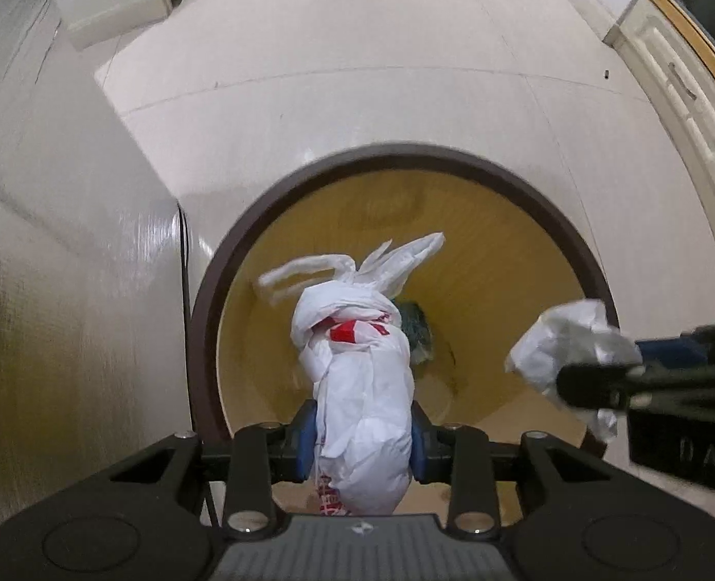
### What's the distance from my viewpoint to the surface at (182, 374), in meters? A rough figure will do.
Seen from the camera, the surface at (182, 374) lies at a depth of 0.39 meters.

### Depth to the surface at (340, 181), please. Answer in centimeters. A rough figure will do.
Along the camera's viewing axis, the surface at (340, 181) is 23 centimeters out.

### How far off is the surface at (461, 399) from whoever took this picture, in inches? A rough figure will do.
The distance from the camera to the surface at (461, 399) is 16 inches.

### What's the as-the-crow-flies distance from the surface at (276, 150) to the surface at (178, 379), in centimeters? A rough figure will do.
The direct distance between the surface at (276, 150) and the surface at (178, 379) works out to 34 centimeters.

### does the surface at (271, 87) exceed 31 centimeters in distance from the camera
Yes.

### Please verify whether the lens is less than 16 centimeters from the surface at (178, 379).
No.

